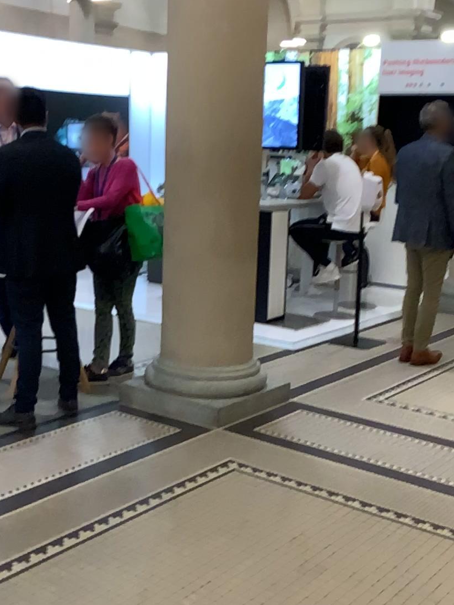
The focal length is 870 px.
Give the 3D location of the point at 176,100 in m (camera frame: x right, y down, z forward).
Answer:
(-0.27, -1.06, 4.61)

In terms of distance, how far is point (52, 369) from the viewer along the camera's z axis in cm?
464

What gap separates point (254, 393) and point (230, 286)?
0.63 metres

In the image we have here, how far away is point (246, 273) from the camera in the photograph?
190 inches

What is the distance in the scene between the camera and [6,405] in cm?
469

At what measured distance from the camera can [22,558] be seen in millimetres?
3083

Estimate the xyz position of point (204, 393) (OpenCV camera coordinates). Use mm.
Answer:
(-120, 497, 4749)

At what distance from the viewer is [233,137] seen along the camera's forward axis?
4.60 m

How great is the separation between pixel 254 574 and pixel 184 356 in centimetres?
192

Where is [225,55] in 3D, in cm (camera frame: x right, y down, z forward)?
(-1, -126, 450)

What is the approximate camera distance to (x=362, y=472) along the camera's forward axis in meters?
4.05

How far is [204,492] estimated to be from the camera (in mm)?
3747

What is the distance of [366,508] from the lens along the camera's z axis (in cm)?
365

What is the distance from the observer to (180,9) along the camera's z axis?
4.54 meters
